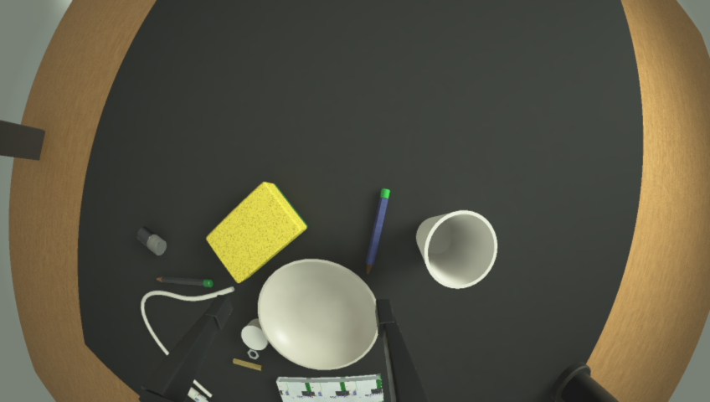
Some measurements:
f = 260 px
What depth does the camera see the cup at 457,248 at in millimeters?
around 286mm
Give me the range from the camera to the sponge at 255,231. Answer in millimeters.
around 290mm
The bowl at 318,314 — depth in millimeters?
around 317mm
how far is the cup at 457,248 from the cylinder at 254,336 in real life
Answer in millimeters.
around 282mm
Estimate how far from the lens the surface at 527,184 is. Answer in millimeters.
around 307mm
Camera distance of the cylinder at 254,336 in millimeters?
around 302mm
Estimate how far from the lens the pencil at 377,229 is. Answer in millimeters.
around 309mm
As seen in the photo, which lies farther from the camera: the surface at 447,215 or the surface at 428,359?
the surface at 428,359
